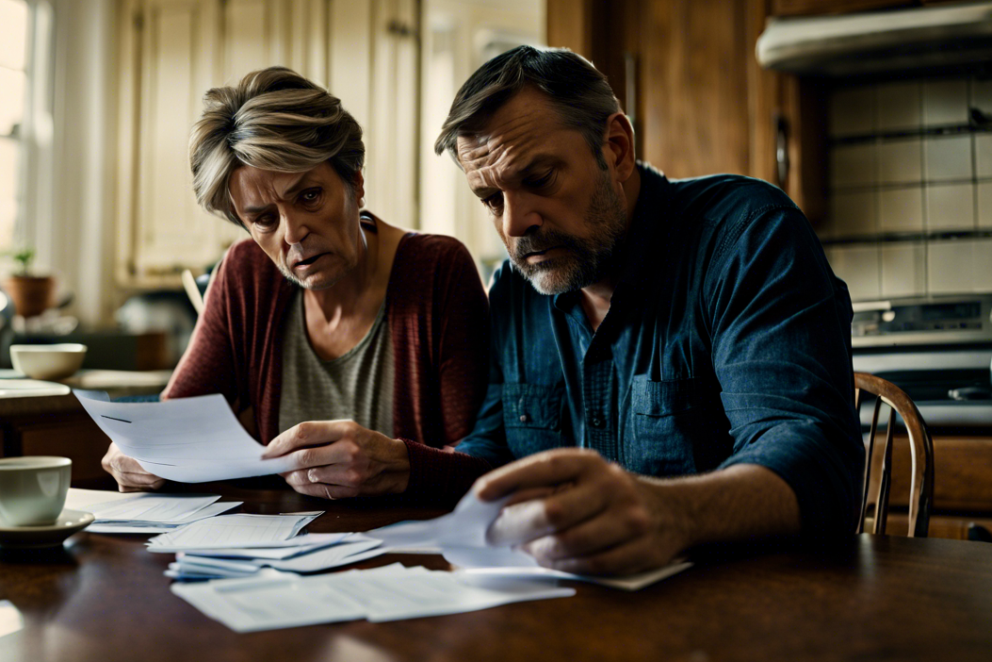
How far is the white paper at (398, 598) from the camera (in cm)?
63.9
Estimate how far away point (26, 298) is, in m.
2.943
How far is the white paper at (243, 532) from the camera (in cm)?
85.0
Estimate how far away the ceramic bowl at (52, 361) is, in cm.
215.6
